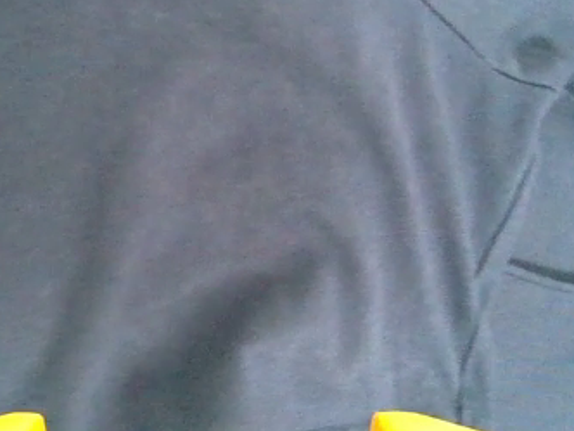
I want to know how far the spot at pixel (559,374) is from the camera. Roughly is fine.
Roughly 25cm
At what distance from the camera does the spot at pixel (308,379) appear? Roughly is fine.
Roughly 19cm
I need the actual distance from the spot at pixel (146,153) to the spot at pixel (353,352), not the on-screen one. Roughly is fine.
Roughly 8cm
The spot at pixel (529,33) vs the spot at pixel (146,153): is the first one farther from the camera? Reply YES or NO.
YES
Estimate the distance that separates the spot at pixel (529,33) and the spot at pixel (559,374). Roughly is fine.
Roughly 12cm
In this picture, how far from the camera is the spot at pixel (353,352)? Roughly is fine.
Roughly 20cm
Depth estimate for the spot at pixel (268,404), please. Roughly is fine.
Roughly 18cm
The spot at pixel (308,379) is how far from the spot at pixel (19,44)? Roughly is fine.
Roughly 12cm
